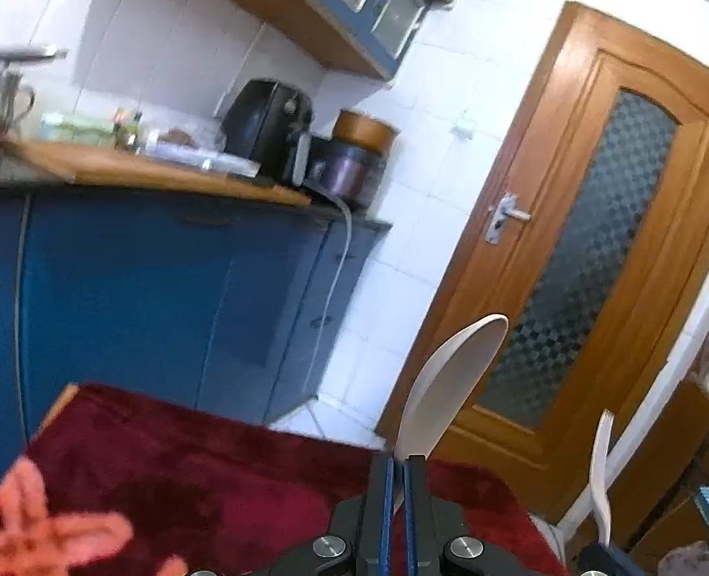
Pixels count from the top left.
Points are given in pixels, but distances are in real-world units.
How long would a straight line from the point at (408, 354) to the point at (424, 75) be?
1.09 m
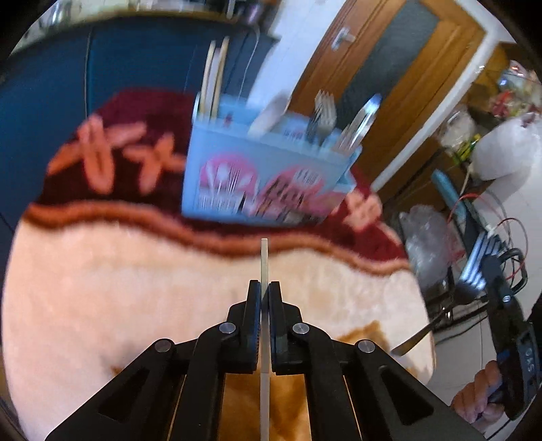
How long would a straight line from the point at (418, 117) to the point at (380, 244) be?
1.32 m
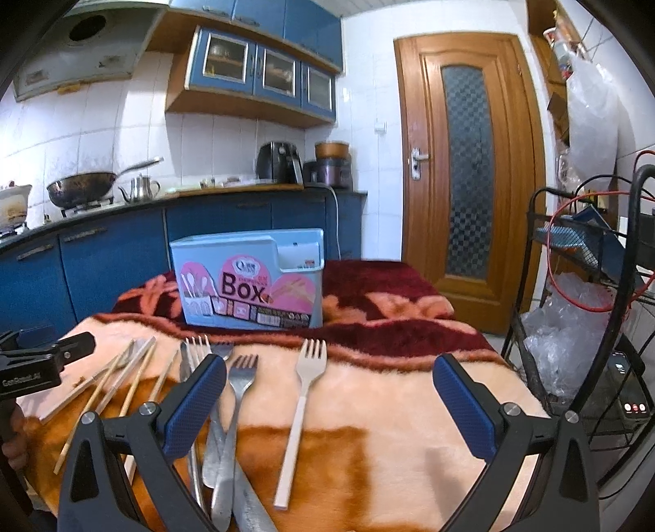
How long would a straight line from the point at (333, 322) to the point at (366, 80) be?
1.75 m
